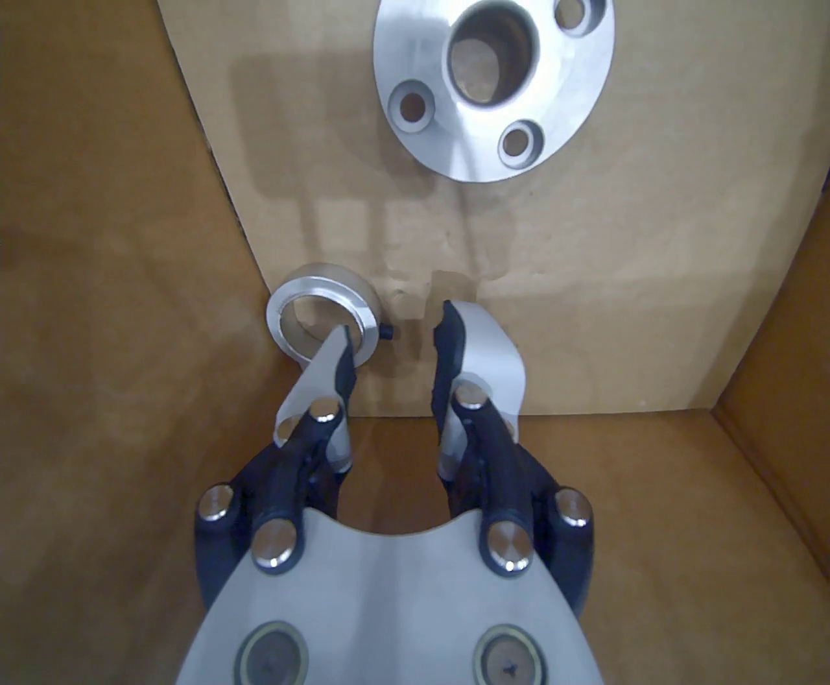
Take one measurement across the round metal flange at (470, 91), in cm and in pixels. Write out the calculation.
Actual size: about 5.3 cm
Edges: (377, 91), (601, 91)
Size in the image = 601 - 377 = 224 px
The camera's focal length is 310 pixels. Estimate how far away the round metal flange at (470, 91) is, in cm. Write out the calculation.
Depth = focal length * actual size / size in the image = 310 * 5.3 / 224 = 7.3 cm
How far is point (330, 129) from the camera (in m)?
0.098
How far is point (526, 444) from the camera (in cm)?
15.6
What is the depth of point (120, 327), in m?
0.077
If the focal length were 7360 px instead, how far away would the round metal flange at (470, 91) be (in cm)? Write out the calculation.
Depth = focal length * actual size / size in the image = 7360 * 5.3 / 224 = 174.1 cm
